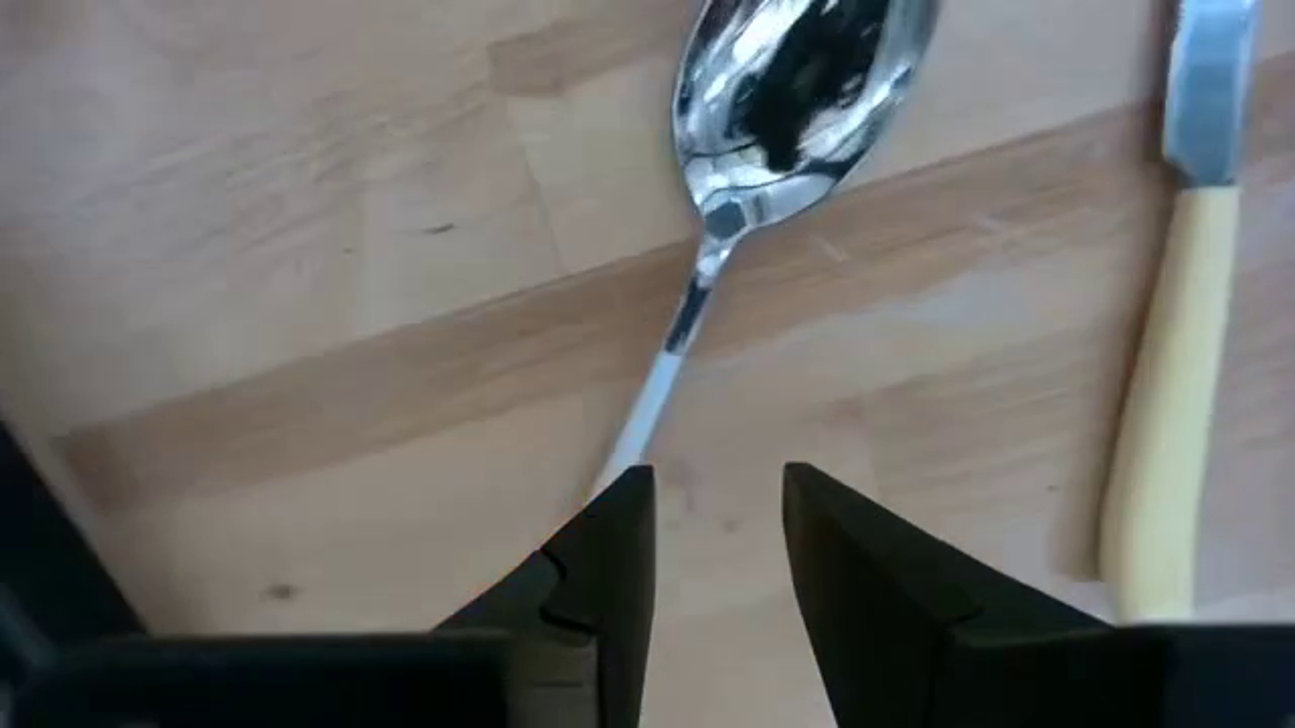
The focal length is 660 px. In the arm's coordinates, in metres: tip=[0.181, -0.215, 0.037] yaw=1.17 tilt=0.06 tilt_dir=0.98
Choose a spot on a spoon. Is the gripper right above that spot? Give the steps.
Spoon: at (798, 67)
Spot straight below the gripper: (685, 386)
Error right in the image: about 0.022 m
Error up in the image: about 0.067 m
Image right, in the arm's axes = (cos(yaw), sin(yaw)) = (cos(1.17), sin(1.17)) = (0.390, 0.921)
Image up, in the arm's axes = (-sin(yaw), cos(yaw)) = (-0.921, 0.390)
Move = error right * image right + error up * image up = 0.022 * (0.390, 0.921) + 0.067 * (-0.921, 0.390) = (-0.053, 0.046) m
New position = tip + move = (0.181, -0.215) + (-0.053, 0.046) = (0.128, -0.169) m
Distance to move = sqrt((-0.053)^2 + 0.046^2) = 0.070 m
Lined up (within 0.02 m)? 0.070 >= 0.02, so no
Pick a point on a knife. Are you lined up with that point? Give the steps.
Knife: at (1162, 445)
Spot straight below the gripper: (685, 386)
Error right in the image: about 0.113 m
Error up in the image: about -0.016 m
Image right, in the arm's axes = (cos(yaw), sin(yaw)) = (cos(1.17), sin(1.17)) = (0.390, 0.921)
Image up, in the arm's axes = (-sin(yaw), cos(yaw)) = (-0.921, 0.390)
Move = error right * image right + error up * image up = 0.113 * (0.390, 0.921) + (-0.016) * (-0.921, 0.390) = (0.059, 0.098) m
New position = tip + move = (0.181, -0.215) + (0.059, 0.098) = (0.240, -0.117) m
Distance to move = sqrt(0.059^2 + 0.098^2) = 0.114 m
Lined up (within 0.02 m)? 0.114 >= 0.02, so no
